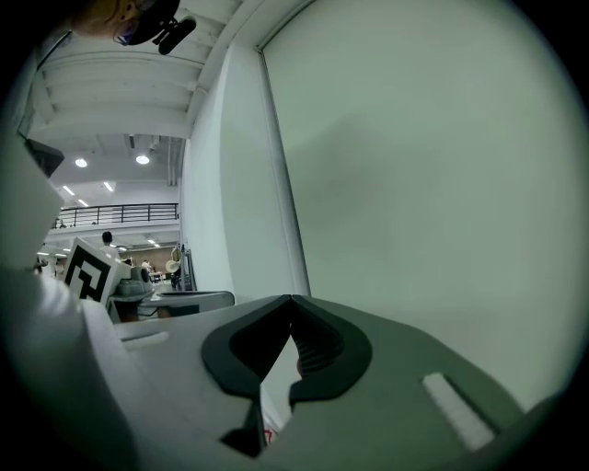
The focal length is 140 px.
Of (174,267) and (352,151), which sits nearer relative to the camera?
(352,151)

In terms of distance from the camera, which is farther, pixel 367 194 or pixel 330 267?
pixel 330 267

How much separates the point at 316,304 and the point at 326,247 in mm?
252

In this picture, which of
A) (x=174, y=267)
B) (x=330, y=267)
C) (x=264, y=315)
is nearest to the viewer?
(x=264, y=315)

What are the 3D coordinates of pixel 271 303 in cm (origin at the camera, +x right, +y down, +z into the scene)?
(-1.5, 4.9, 9.0)

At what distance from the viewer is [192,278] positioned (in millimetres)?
1129

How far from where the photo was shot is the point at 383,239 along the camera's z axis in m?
0.24

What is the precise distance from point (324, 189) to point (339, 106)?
0.23m

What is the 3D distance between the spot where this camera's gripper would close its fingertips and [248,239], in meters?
0.23

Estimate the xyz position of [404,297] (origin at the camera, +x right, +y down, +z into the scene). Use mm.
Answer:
(217, 127, 213)

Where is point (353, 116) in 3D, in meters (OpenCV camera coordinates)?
(0.140, -0.267, 0.249)

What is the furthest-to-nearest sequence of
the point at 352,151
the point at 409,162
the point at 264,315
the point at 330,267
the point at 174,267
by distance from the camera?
the point at 174,267, the point at 330,267, the point at 352,151, the point at 409,162, the point at 264,315

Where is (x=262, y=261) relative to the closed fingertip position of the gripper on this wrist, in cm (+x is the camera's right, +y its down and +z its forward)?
(-6.7, 1.8, 22.4)

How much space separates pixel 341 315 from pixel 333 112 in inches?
16.49

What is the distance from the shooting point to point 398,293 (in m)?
0.22

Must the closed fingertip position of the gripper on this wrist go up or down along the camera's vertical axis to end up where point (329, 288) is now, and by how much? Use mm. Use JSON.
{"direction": "down", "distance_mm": 91}

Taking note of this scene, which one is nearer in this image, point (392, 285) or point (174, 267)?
point (392, 285)

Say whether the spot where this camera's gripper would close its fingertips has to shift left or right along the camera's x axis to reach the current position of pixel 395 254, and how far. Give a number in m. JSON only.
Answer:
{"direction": "right", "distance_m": 0.201}

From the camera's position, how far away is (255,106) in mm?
402

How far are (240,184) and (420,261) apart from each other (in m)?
0.42

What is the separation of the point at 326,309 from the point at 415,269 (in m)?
0.24

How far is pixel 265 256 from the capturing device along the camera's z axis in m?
0.34

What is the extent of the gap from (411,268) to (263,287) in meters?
0.32

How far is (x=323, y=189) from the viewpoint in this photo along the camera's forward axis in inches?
12.91

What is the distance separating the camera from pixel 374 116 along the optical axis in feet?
0.72

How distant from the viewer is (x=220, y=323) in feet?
0.20

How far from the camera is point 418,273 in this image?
197 millimetres
